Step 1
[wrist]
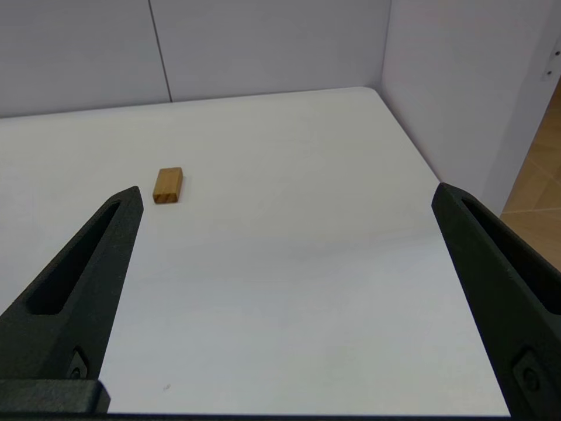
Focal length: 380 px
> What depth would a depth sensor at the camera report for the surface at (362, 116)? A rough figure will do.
That's 608 millimeters.
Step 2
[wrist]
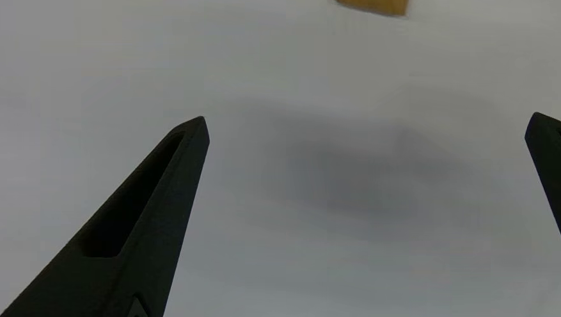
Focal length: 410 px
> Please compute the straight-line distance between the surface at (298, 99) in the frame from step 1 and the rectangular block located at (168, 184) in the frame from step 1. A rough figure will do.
It's about 321 millimeters.
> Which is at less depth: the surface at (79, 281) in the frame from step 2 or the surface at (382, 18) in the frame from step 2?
The nearer one is the surface at (79, 281) in the frame from step 2.
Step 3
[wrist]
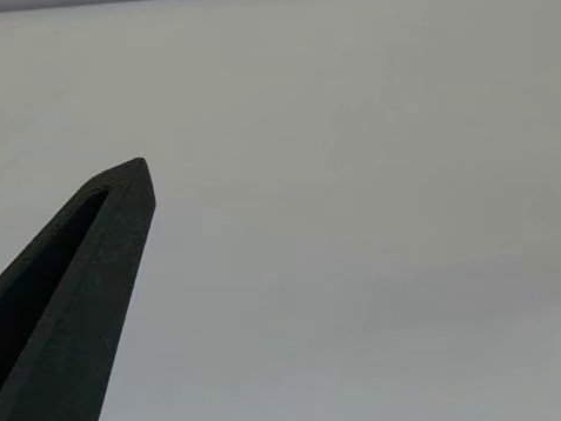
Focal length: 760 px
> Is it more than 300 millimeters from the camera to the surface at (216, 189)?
yes
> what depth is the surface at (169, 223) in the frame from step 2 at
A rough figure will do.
It's 101 millimeters away.
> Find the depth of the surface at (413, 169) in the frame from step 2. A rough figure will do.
Estimated at 236 millimeters.
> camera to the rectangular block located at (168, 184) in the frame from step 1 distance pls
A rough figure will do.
I'd estimate 452 millimeters.
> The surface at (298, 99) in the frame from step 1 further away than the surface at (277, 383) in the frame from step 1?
yes
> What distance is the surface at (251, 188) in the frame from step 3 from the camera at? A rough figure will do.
Roughly 464 millimeters from the viewpoint.
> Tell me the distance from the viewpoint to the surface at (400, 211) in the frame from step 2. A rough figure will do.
I'd estimate 246 millimeters.
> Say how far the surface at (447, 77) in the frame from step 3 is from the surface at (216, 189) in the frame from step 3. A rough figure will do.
Around 191 millimeters.
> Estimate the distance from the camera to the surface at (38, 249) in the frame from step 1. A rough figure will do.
Looks like 389 millimeters.
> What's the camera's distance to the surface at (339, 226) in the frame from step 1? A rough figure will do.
403 millimeters from the camera.
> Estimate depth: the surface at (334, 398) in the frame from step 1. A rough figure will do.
That's 262 millimeters.
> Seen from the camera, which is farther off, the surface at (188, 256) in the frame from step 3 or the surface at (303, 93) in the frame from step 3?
That's the surface at (303, 93) in the frame from step 3.
